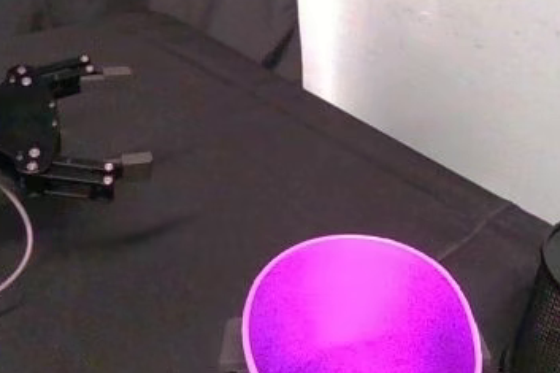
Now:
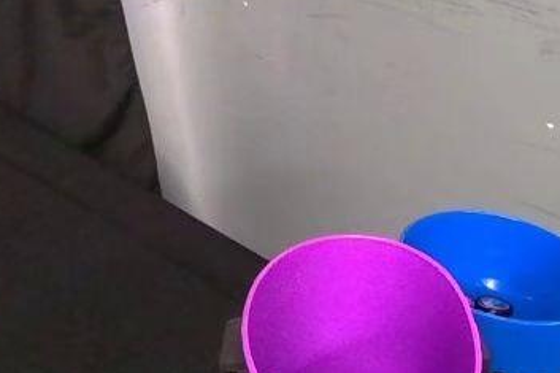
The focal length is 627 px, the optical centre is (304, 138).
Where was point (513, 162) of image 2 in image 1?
out of view
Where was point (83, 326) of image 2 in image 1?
[300, 193]
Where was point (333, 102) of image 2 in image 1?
[480, 55]
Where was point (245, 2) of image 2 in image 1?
out of view
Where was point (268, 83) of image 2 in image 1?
[417, 35]
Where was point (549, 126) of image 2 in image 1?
out of view
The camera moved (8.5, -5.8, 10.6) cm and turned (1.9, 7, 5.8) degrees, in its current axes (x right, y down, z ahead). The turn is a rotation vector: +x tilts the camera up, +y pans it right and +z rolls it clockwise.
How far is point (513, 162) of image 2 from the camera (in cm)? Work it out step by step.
Same point in image 1: out of view, so can't triangulate
Estimated depth ≈ 61.1 cm
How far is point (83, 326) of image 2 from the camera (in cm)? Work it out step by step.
Same point in image 1: (300, 193)
Lens distortion: small
With the camera's turn undone = (300, 193) rotated by (-1.9, -7, -5.8) degrees = (230, 219)
Disparity in x = 230 − 83 = 147 px
Pixels from centre = 230 − 304 = -74 px
Depth = (focal length × move right − pixels from centre × move ahead) ÷ disparity = (627 × 8.5 − (-74) × 10.6) ÷ 147 = (5329.5 − (-784.4)) ÷ 147 = 6113.9 ÷ 147 = 41.6 cm
